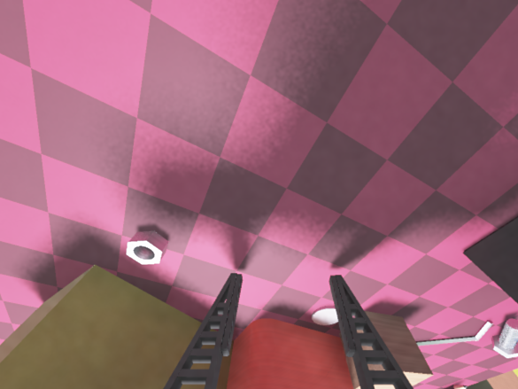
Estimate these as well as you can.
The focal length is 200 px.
Moving straight along its axis, the tool tip reaches the level of point (420, 291) after 0.7 cm.
The distance separating the coin from the fingertips is 4.9 cm.
The side-to-side move that centers the gripper on the tray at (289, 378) is 0.2 cm right.
Of the bolt and the nut, the manipulator's fingertips sit nearer to the nut.
